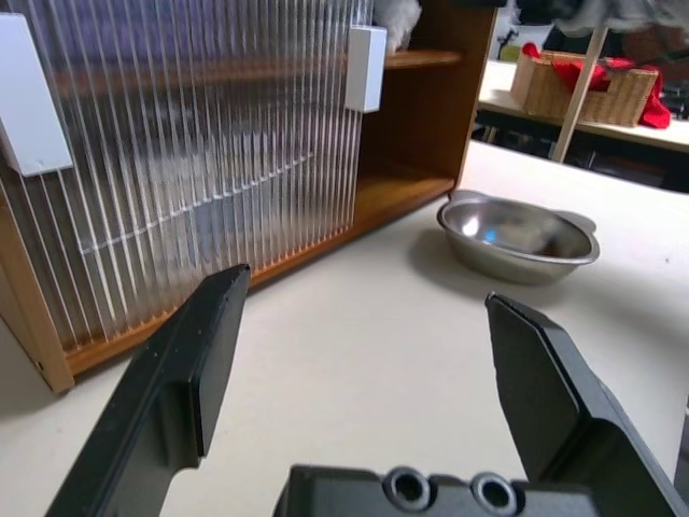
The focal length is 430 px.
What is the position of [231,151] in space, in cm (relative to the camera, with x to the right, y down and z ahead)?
(-7.2, -7.0, 27.2)

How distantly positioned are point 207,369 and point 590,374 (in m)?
0.070

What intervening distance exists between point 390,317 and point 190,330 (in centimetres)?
25.5

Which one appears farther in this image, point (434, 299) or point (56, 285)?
point (434, 299)

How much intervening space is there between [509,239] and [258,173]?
276 millimetres

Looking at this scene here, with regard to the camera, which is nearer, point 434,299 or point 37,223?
point 37,223

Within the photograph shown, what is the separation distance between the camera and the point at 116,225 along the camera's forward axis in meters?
0.232

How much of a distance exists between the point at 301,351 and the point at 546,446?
21.3 cm

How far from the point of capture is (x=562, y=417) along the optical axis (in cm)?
7.6

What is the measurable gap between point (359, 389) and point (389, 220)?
244 mm

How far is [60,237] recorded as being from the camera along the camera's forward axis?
21.1cm

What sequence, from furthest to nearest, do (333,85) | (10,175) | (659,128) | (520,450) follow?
(659,128) > (333,85) > (10,175) > (520,450)

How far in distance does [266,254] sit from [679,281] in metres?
0.391

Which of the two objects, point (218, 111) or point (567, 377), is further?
point (218, 111)

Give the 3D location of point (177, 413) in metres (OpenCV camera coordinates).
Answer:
(-0.028, 0.026, 0.071)

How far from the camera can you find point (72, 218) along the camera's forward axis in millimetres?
212

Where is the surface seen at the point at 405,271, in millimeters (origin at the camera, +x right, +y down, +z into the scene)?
(54, 11, 380)

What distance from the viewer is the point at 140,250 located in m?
0.249

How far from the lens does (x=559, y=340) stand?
85 mm

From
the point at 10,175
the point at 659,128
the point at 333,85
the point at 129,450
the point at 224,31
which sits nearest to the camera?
the point at 129,450

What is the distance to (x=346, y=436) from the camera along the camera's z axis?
0.754 ft

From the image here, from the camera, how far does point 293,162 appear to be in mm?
316

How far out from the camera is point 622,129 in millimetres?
978
